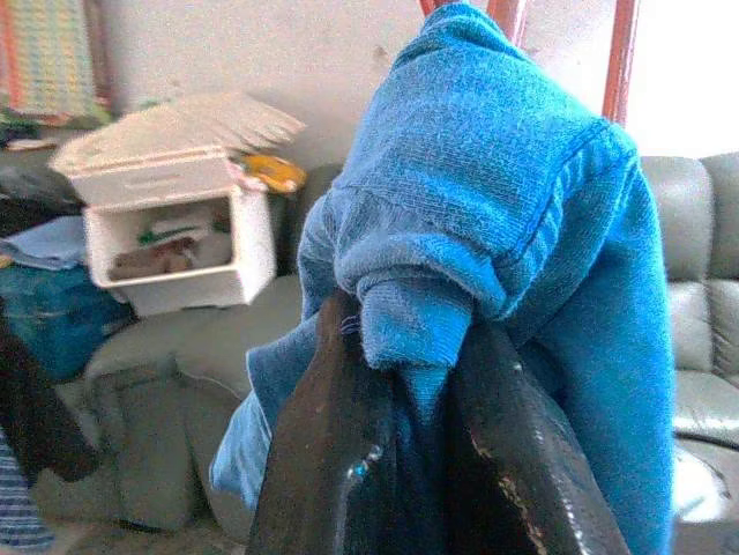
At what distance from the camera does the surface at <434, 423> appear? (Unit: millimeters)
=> It's 67 millimeters away.
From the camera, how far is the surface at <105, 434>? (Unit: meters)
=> 1.006 meters or so.
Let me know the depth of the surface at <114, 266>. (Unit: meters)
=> The camera is 1.096 meters from the surface at <114, 266>.
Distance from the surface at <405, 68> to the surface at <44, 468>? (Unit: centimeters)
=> Straight line: 106.7 centimeters.
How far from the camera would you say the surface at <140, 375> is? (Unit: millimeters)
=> Roughly 974 millimeters from the viewpoint.
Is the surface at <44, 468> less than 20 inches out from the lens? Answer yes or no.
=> No
